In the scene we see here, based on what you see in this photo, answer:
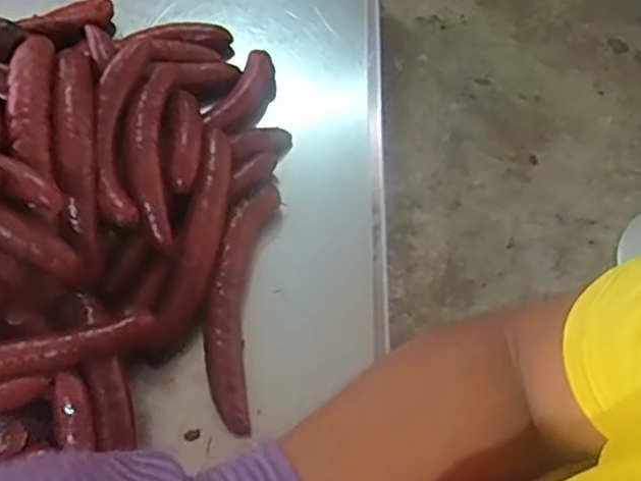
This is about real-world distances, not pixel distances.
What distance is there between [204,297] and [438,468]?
353mm

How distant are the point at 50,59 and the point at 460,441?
0.55m

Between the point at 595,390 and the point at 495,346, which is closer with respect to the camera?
the point at 595,390

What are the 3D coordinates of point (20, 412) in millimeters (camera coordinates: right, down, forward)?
(-274, 157, 627)

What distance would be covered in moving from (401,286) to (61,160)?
107.0cm

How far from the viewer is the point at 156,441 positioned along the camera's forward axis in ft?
2.24

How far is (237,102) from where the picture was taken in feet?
2.66

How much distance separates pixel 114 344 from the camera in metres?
0.64

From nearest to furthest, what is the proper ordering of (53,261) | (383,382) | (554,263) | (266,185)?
(383,382), (53,261), (266,185), (554,263)

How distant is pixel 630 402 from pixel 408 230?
4.533ft

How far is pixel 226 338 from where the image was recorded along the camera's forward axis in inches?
27.45

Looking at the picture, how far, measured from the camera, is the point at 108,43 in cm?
76.9

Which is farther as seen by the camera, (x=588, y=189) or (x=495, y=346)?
(x=588, y=189)

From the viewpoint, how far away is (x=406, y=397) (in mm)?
421

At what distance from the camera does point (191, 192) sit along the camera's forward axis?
720 millimetres

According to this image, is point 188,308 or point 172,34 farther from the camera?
point 172,34

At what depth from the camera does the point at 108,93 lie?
71.0 cm

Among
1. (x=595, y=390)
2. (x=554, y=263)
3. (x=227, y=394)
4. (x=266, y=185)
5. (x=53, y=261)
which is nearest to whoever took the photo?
(x=595, y=390)

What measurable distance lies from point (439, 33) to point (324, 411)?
5.763 feet

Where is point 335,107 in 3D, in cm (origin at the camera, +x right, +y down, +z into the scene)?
(2.0, -17.3, 89.1)

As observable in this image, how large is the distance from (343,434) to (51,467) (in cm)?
16.5

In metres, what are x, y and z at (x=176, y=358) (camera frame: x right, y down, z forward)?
(-0.152, 0.124, 0.725)

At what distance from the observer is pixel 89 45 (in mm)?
772
